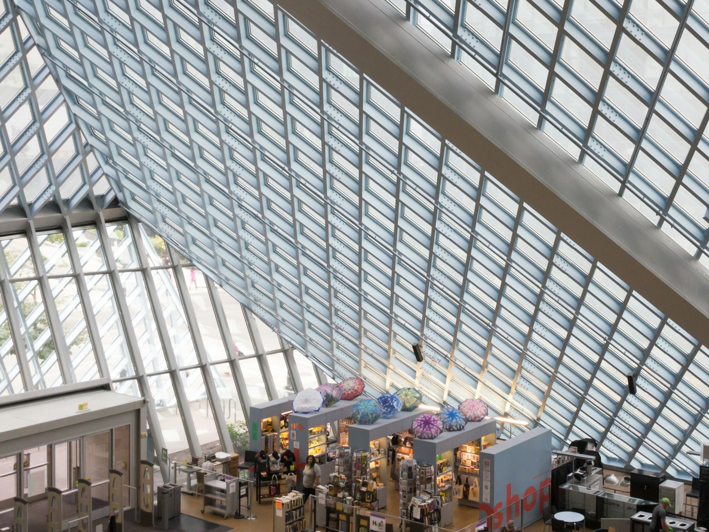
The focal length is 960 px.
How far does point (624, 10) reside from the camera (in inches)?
643

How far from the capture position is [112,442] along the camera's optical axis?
98.3 feet

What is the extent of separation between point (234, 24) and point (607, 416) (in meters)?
17.1

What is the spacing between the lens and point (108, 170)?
3678cm

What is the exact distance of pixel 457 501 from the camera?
3185 cm

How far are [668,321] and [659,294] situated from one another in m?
4.85

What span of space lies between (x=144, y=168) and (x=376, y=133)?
1233 centimetres

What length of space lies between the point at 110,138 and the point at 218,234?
5174 mm

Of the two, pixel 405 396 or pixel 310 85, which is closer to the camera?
pixel 310 85

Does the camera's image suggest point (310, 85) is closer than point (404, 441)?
Yes

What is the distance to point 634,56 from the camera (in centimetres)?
1743

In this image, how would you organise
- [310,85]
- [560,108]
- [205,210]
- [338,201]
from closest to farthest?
[560,108] → [310,85] → [338,201] → [205,210]

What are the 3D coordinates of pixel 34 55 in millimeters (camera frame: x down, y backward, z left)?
(-6583, -30743, 9900)

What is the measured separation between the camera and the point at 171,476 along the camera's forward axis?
31933 mm

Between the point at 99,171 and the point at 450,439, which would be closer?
the point at 450,439

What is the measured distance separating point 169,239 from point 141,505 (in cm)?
1216

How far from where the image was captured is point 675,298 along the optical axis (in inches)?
781

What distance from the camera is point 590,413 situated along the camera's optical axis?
103ft

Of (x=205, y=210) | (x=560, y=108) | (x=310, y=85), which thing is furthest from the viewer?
(x=205, y=210)

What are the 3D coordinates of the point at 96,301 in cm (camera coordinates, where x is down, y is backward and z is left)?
(123, -3598, 924)

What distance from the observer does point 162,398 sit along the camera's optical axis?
35.9 meters

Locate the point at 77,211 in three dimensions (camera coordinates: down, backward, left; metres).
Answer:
(-2.05, -36.67, 10.15)

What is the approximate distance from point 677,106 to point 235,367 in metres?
24.2
